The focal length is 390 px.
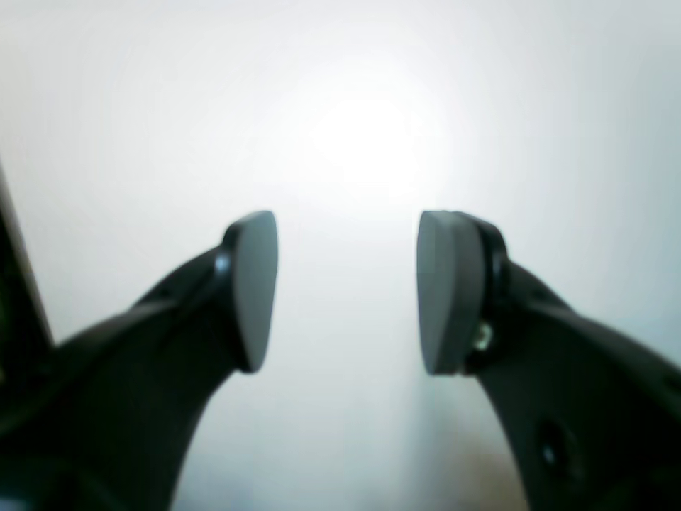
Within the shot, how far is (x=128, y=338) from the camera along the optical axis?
6.6 centimetres

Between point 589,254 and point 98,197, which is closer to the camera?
point 589,254

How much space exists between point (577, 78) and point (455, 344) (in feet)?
0.643

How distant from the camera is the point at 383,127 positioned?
9.72 inches

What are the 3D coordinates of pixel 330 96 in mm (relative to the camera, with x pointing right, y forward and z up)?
(-6, 261, 107)

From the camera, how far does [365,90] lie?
25.1cm

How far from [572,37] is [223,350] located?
0.240 metres

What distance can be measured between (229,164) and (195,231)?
0.060m

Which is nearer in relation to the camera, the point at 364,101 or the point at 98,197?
the point at 364,101

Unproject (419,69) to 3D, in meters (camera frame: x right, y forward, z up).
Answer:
(0.049, 0.238, 0.115)

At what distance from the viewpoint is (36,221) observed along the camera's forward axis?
16.02 inches

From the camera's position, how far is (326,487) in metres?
0.266

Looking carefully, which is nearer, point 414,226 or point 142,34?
point 414,226

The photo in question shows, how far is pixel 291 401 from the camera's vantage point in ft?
0.902

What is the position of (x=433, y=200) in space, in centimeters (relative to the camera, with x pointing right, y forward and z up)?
(5.7, 23.5, 3.4)

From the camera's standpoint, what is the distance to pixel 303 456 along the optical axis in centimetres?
27.2

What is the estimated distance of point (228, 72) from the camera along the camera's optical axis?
29.8 centimetres

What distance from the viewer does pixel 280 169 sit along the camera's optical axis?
0.910 feet

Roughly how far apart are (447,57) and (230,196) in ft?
0.580

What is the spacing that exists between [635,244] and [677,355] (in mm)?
60

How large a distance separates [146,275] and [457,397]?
0.265m
